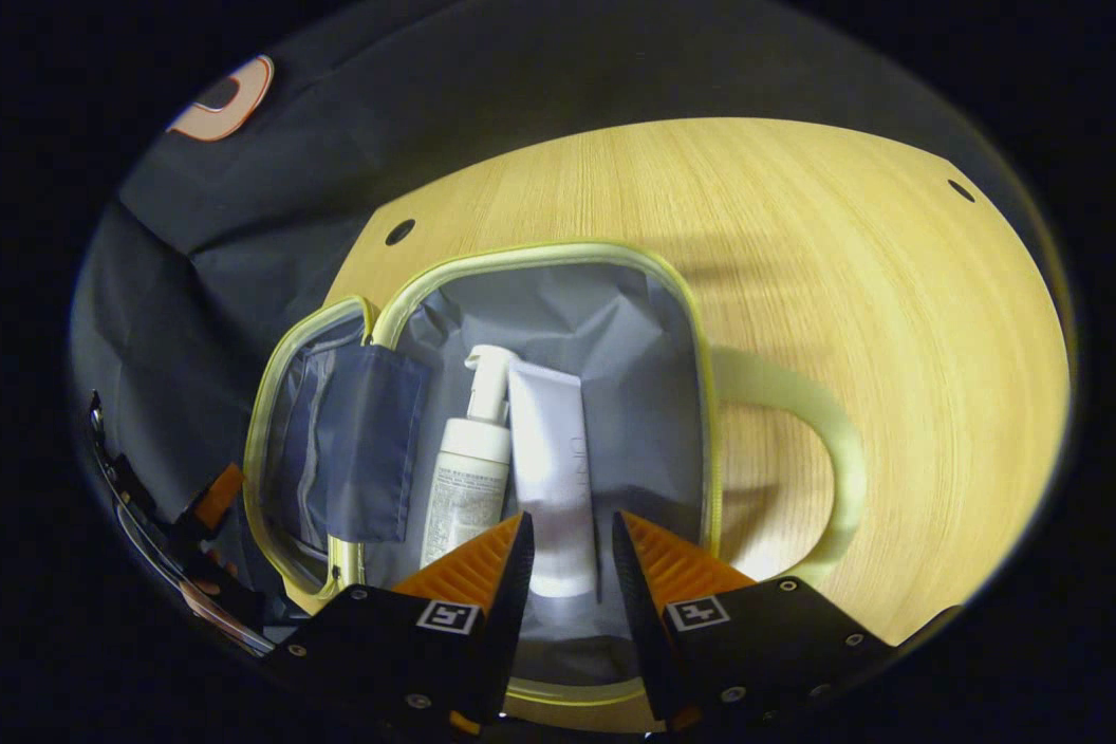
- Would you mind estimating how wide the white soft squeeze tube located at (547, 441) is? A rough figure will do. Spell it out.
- Four centimetres.
